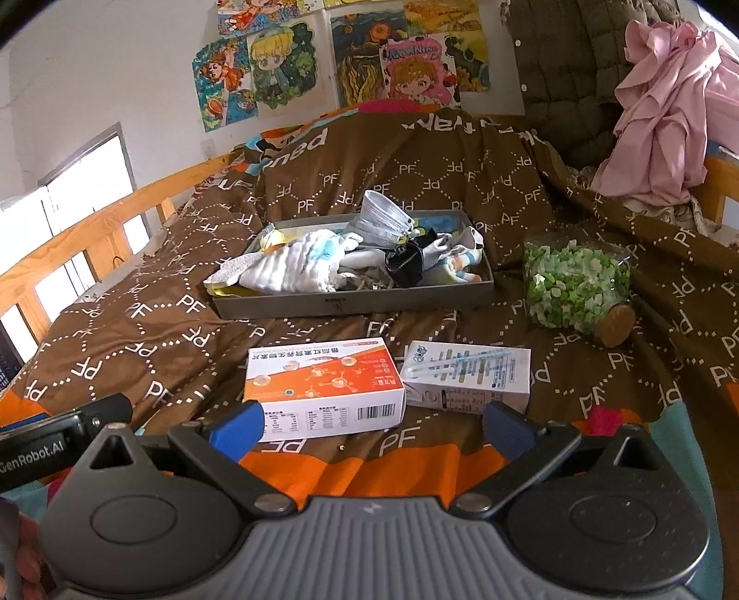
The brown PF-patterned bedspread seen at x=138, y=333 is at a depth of 33 cm.
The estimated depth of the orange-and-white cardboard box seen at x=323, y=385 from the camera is 27 cm.
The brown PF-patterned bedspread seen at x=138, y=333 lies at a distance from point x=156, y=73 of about 140 cm.
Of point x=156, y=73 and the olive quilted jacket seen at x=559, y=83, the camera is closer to the olive quilted jacket seen at x=559, y=83.
